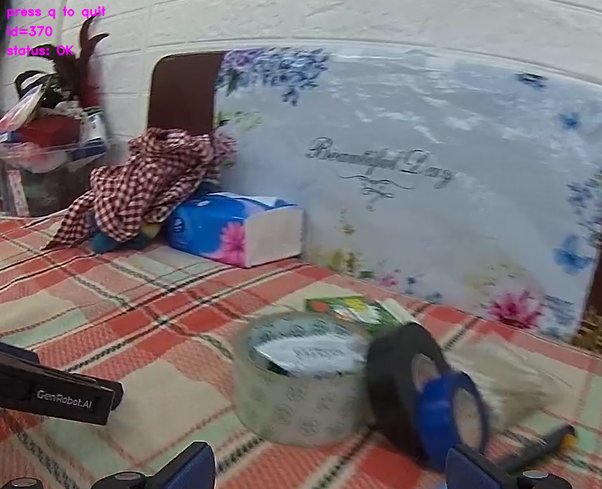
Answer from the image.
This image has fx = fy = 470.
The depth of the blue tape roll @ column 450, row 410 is 0.231 meters.
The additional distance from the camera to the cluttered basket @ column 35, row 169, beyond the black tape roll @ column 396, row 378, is 0.422 meters.
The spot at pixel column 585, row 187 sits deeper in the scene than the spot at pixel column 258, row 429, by 0.123 meters.
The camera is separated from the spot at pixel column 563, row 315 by 0.409 meters.
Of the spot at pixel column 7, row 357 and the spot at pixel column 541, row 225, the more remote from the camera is the spot at pixel column 541, row 225.
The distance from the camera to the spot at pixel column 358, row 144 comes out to 0.509 meters.
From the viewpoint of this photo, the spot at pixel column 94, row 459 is 0.223 meters away.
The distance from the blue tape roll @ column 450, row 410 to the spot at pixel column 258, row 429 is 0.109 meters.
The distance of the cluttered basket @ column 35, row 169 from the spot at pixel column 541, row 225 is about 0.693 meters.
